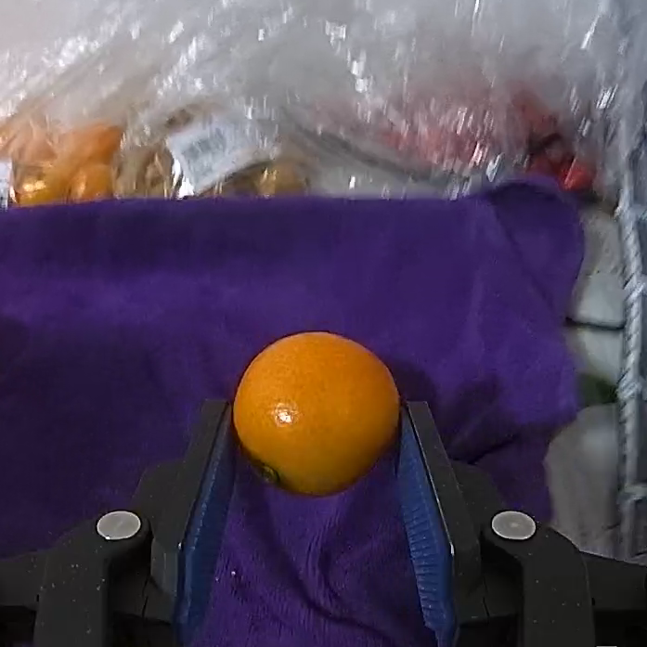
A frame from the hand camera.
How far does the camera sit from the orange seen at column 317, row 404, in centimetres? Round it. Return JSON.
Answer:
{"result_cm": 11}
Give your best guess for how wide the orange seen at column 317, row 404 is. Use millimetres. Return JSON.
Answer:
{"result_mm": 32}
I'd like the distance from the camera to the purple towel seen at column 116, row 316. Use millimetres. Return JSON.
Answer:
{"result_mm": 251}
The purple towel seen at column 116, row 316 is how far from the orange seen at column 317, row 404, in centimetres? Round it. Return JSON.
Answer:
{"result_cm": 17}
